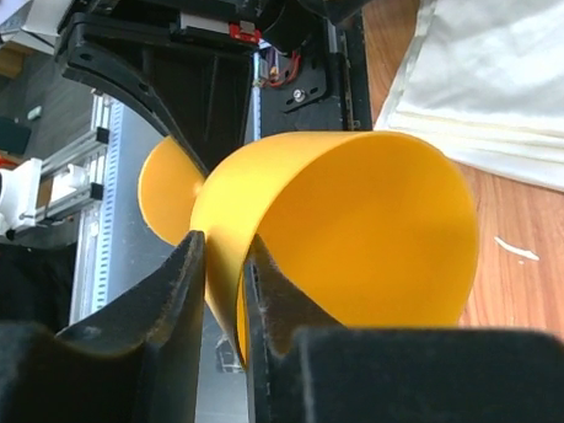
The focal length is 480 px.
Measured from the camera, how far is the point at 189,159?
0.270m

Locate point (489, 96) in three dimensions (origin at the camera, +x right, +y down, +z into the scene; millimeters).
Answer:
(164, -92, 386)

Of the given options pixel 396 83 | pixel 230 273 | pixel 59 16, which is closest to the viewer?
pixel 230 273

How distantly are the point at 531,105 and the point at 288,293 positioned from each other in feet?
1.104

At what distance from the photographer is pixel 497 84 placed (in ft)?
1.269

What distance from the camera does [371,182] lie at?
0.182 metres

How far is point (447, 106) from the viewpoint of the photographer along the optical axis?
0.404 metres

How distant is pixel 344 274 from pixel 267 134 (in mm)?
401

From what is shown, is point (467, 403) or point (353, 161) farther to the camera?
point (353, 161)

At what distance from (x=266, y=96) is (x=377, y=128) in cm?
18.1

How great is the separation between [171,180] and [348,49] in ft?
1.122

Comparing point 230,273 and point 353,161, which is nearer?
point 230,273

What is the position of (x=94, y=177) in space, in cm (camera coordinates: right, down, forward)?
(-34.9, -6.3, 86.1)

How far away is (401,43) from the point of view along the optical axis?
0.475 m

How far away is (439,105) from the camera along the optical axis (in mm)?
409

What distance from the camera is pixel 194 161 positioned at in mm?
265

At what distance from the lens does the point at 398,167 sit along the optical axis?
0.175 m

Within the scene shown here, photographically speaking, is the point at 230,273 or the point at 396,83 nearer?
the point at 230,273

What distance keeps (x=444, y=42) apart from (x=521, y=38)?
0.060m

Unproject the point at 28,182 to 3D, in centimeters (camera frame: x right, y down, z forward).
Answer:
(-54.7, -6.2, 98.9)

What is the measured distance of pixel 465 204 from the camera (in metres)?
0.172

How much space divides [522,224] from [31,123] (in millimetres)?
3919

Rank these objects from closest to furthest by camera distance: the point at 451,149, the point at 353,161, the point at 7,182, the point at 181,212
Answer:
the point at 353,161
the point at 181,212
the point at 451,149
the point at 7,182
